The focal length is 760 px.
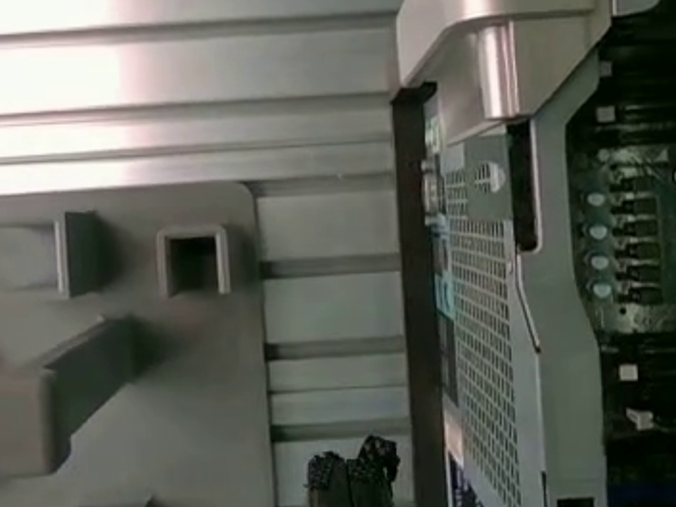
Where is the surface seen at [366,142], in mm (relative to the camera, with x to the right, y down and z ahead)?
(14, -54, 369)

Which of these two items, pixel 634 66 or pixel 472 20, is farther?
pixel 634 66

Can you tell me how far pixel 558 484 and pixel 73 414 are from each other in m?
0.15

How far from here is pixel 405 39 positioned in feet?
0.94

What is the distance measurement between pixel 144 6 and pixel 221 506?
245 mm

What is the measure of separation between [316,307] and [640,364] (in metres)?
0.15

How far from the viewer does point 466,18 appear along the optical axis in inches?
8.02

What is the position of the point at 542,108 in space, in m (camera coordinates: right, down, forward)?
(0.058, -0.041, 0.215)

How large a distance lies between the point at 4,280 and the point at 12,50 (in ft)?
0.37

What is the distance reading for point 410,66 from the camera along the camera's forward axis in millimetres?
283

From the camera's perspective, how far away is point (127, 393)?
1.199 feet

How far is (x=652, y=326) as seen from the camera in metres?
0.36

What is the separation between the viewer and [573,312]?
211 mm

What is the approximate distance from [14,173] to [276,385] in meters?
0.17

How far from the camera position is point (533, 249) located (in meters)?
0.22

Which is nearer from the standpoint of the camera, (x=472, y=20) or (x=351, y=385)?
(x=472, y=20)

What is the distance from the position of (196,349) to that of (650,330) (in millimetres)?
212

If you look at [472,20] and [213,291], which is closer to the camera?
[472,20]

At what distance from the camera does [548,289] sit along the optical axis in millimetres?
217

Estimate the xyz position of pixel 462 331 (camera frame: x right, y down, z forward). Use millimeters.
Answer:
(49, 30, 306)

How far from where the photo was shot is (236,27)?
36.3 centimetres
